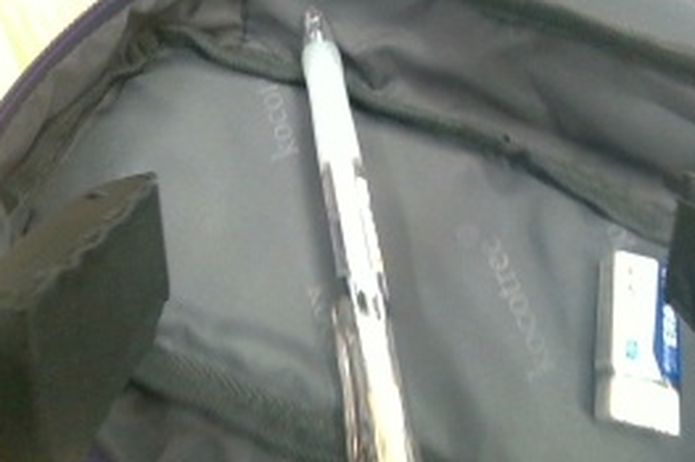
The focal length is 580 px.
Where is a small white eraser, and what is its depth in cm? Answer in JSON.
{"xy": [638, 326], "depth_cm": 14.8}
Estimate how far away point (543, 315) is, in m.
0.156
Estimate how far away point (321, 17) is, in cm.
17.9
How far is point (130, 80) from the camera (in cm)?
17.8
